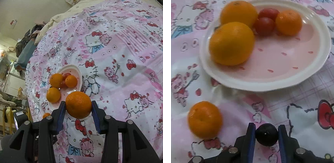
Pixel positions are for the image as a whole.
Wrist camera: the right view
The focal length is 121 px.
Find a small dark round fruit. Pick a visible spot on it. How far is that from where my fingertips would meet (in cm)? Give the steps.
Where the fingertips would meet: at (266, 128), depth ≈ 13.1 cm
Small dark round fruit: at (266, 134), depth ≈ 11.1 cm
Forward = object depth - fingertip depth = 11.1 - 13.1 = -2.0 cm
Right of the fingertips ≈ 0.1 cm
Down from the fingertips ≈ 0.1 cm
Straight-line distance = √(forward² + right² + down²) = √((-2.0)² + 0.1² + 0.1²) = 2.0 cm
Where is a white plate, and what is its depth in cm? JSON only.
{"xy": [322, 54], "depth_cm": 13.8}
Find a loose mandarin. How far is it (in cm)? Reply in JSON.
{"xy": [205, 119], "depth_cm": 11.2}
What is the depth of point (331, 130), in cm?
13.5
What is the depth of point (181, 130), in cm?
12.9
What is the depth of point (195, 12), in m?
0.183
